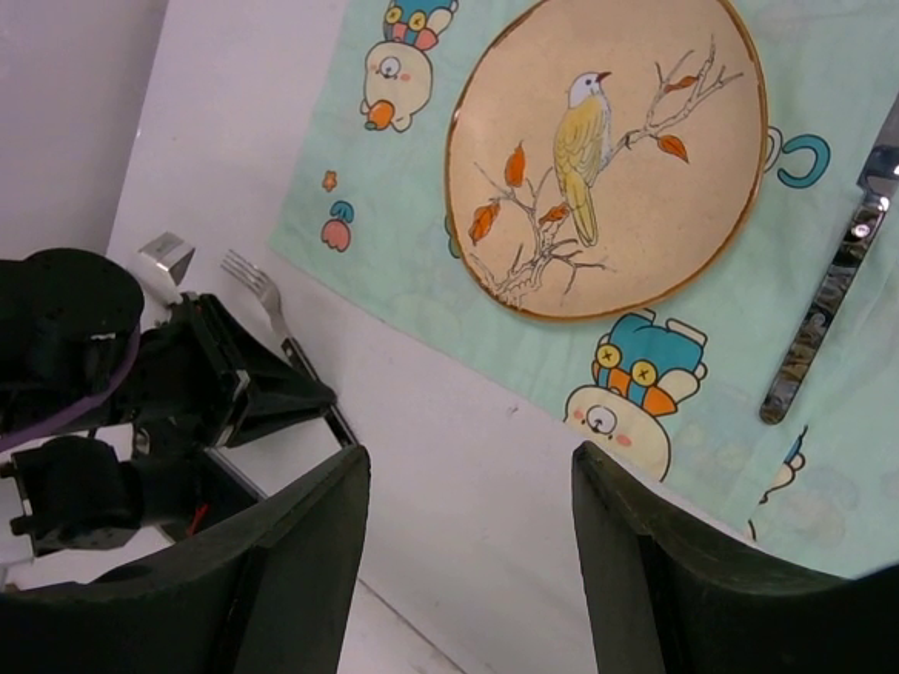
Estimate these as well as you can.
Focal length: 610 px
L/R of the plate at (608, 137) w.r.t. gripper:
right
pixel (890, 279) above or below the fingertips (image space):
above
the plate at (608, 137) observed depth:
35.5 centimetres
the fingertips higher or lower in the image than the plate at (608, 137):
lower
